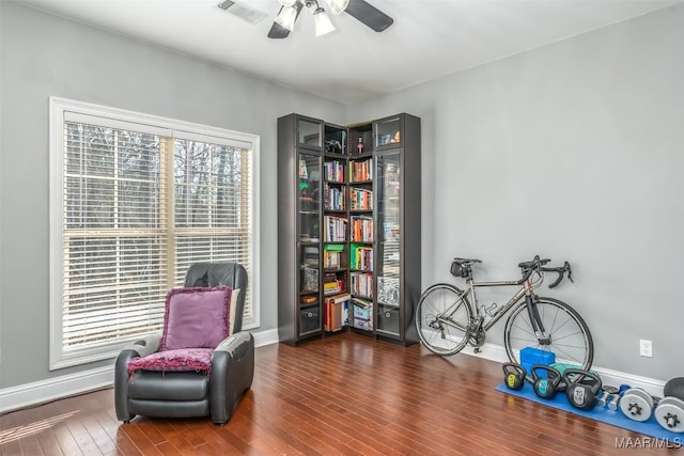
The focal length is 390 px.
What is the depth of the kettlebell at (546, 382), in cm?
296.1
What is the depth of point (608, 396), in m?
2.88
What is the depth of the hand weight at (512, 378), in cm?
314.3
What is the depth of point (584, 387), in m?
2.83
